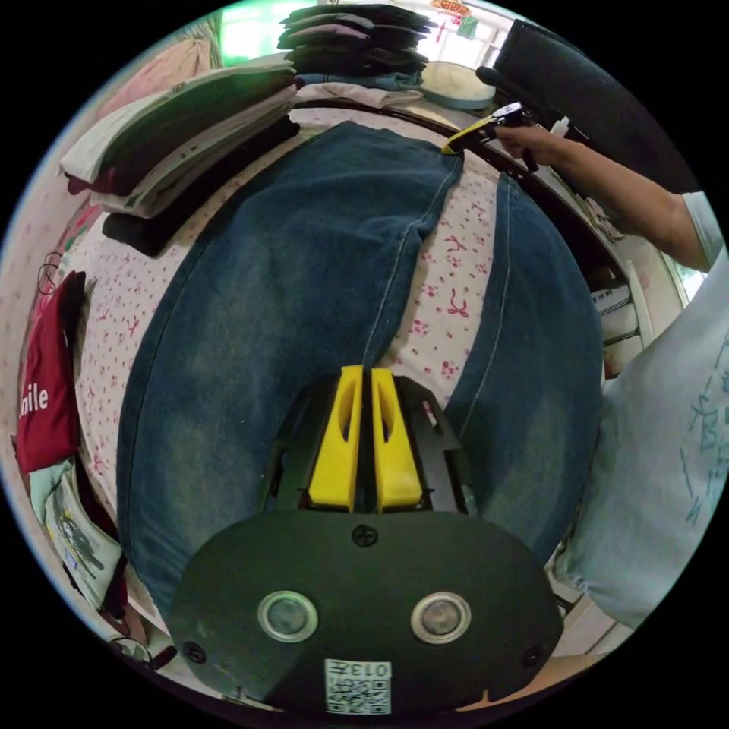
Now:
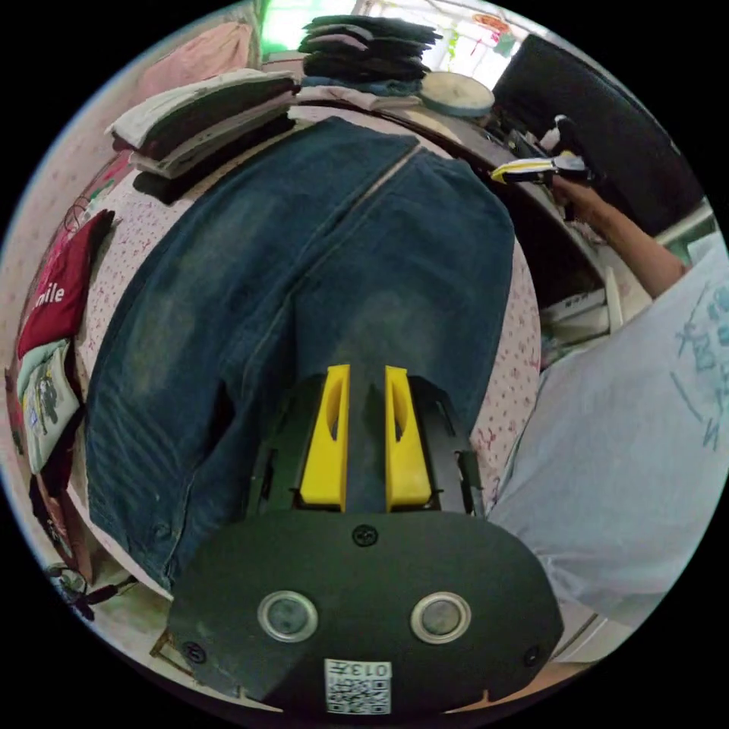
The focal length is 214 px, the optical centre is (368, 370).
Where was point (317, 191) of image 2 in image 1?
[382, 226]
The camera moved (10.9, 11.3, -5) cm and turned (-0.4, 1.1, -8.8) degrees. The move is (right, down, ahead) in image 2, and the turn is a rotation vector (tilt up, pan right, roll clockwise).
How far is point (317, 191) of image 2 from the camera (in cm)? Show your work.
Match in image 1: (382, 226)
Lens distortion: too large to triangulate
Depth by eye ~ 24.3 cm
